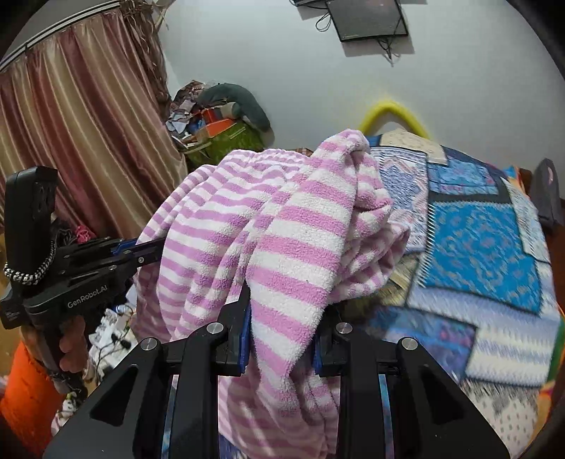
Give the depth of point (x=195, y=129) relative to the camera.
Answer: 1.479m.
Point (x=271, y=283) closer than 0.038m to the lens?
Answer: No.
